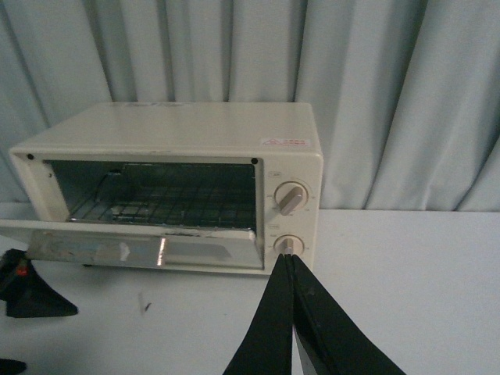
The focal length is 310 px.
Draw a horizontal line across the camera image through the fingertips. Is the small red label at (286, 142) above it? Yes.
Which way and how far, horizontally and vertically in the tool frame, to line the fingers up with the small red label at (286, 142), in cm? It's 3.1 centimeters right and 5.8 centimeters down in the gripper's frame.
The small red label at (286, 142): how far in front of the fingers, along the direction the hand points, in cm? The small red label at (286, 142): 25.4 centimeters.
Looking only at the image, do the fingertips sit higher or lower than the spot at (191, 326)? In the image, the fingertips appear higher than the spot at (191, 326).
